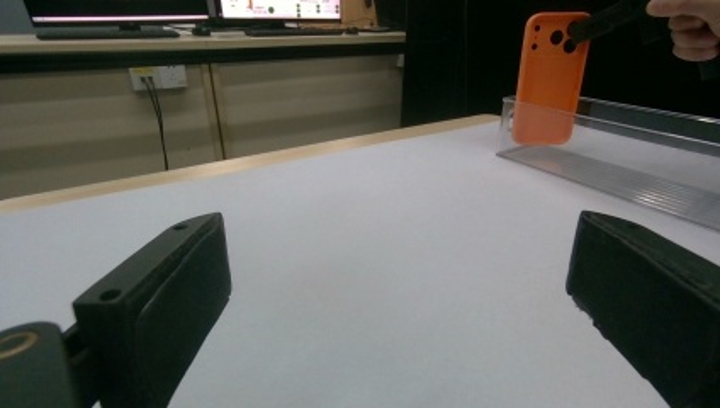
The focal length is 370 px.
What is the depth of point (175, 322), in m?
0.07
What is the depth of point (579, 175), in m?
0.40
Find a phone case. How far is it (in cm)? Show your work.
Pixel: (554, 56)
Endpoints: (518, 74), (581, 81)
Apparent span = sqrt((581 - 518)^2 + (81 - 74)^2) = 63 px
True span: about 7.5 cm
Depth = focal length * true span / apparent span = 370 * 7.5 / 63 = 44.0 cm
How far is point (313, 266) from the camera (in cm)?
26.1
